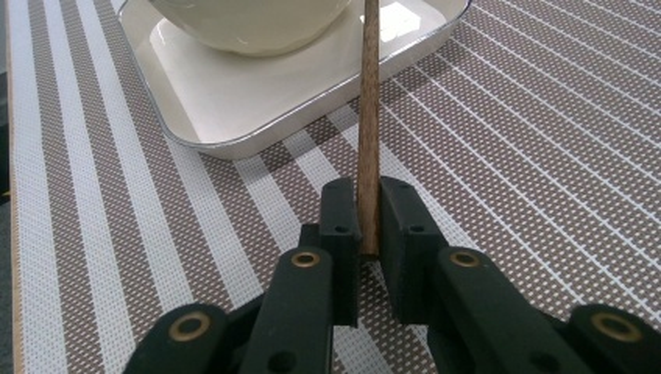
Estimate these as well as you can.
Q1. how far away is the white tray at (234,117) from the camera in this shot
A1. about 15.4 cm

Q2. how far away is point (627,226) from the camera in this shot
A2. about 10.7 cm

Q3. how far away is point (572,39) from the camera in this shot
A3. about 15.1 cm

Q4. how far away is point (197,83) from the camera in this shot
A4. about 17.0 cm

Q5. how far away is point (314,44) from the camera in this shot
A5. about 17.2 cm

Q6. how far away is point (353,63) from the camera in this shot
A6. about 16.1 cm

